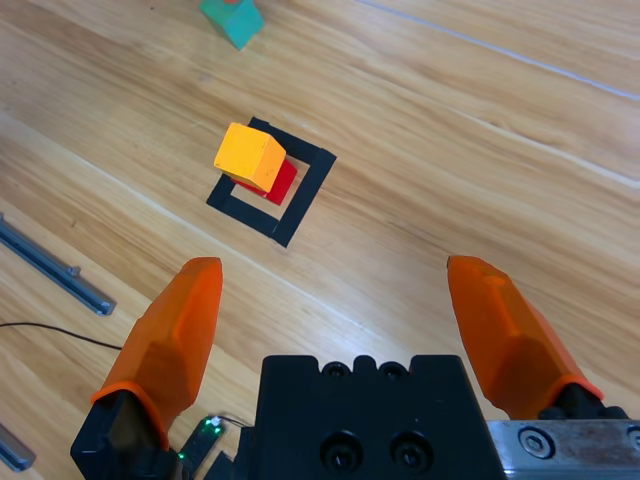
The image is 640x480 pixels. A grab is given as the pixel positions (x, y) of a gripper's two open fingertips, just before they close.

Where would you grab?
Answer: [[245, 206], [268, 120]]

